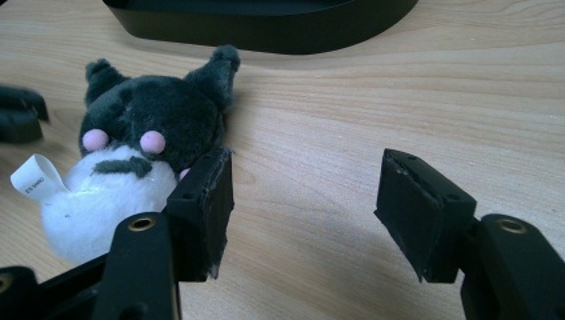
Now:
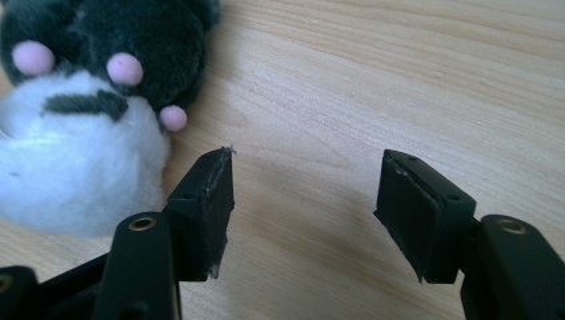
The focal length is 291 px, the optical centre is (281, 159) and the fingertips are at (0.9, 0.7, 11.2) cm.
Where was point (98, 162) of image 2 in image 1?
[123, 206]
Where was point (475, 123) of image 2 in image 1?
[466, 164]
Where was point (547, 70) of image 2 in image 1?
[537, 108]
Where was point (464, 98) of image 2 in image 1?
[453, 142]
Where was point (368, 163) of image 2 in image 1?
[361, 208]
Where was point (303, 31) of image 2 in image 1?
[303, 103]
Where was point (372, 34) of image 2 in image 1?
[362, 98]
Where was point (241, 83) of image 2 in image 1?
[251, 149]
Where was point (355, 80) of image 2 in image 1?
[347, 137]
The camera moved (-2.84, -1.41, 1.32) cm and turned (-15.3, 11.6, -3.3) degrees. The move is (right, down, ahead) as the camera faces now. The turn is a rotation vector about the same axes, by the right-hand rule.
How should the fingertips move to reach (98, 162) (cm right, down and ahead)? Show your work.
Same point in image 1: (123, 206)
Lens distortion: small
Corrected for the turn = (123, 206) rotated by (15.3, -11.6, 3.3) degrees = (36, 116)
Disparity in x = 36 - 98 = -62 px
Pixels from centre = 36 - 281 = -245 px
Depth = (focal length × move right - pixels from centre × move ahead) / disparity = (291 × (-2.84) - (-245) × 1.32) / (-62) = (-826.44 - (-323.4)) / (-62) = -503.04 / (-62) = 8.1 cm
Right of the camera = (x - centre x) × depth / focal length = (98 - 281) × 8.1 / 291 = -5.1 cm
Down from the camera = (y - centre y) × depth / focal length = (162 - 159) × 8.1 / 291 = 0.1 cm
Offset = (right, down, depth) - fingertips = (-5.1, 0.1, 8.1) - (0.9, 0.7, 11.2) = (-6.0, -0.6, -3.1) cm
Is that point where the fingertips would close? no
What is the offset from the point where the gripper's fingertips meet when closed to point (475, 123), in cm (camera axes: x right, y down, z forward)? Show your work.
Same point in image 1: (466, 164)
Lens distortion: small
Corrected for the turn = (466, 164) rotated by (15.3, -11.6, 3.3) degrees = (397, 96)
Disparity in x = 397 - 475 = -78 px
Pixels from centre = 397 - 281 = 116 px
Depth = (focal length × move right - pixels from centre × move ahead) / disparity = (291 × (-2.84) - 116 × 1.32) / (-78) = (-826.44 - 153.12) / (-78) = -979.56 / (-78) = 12.6 cm
Right of the camera = (x - centre x) × depth / focal length = (475 - 281) × 12.6 / 291 = 8.4 cm
Down from the camera = (y - centre y) × depth / focal length = (123 - 159) × 12.6 / 291 = -1.6 cm
Offset = (right, down, depth) - fingertips = (8.4, -1.6, 12.6) - (0.9, 0.7, 11.2) = (7.5, -2.3, 1.4) cm
Is that point where the fingertips would close? no
